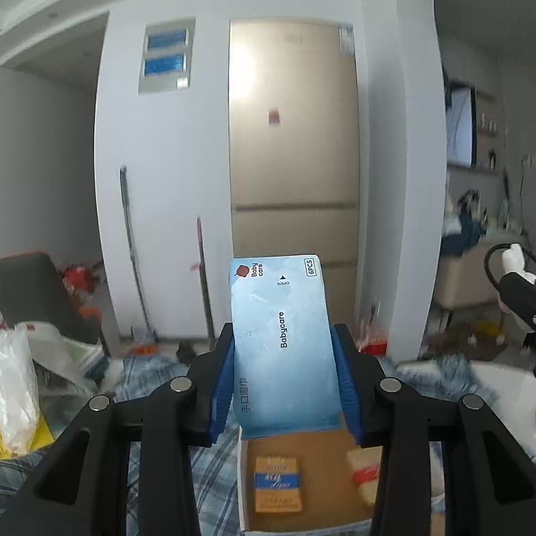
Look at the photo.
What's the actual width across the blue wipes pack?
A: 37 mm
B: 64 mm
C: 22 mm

A

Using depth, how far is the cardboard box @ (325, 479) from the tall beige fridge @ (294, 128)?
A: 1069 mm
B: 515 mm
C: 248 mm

A

